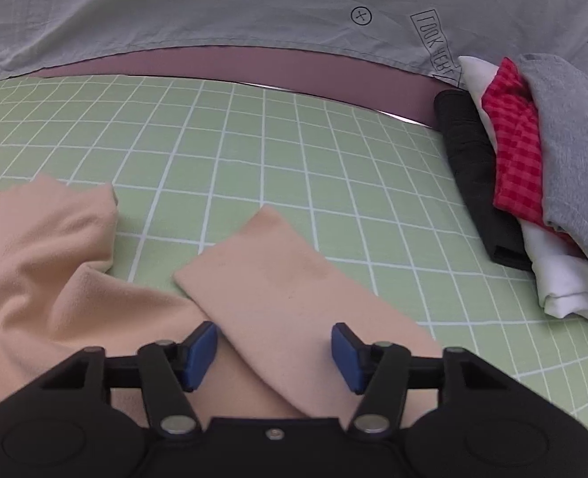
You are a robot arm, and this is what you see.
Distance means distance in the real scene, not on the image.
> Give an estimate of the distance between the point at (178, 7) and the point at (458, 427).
~46.0 centimeters.
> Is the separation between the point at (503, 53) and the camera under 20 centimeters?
No.
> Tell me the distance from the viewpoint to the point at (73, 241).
~14.8 centimeters.
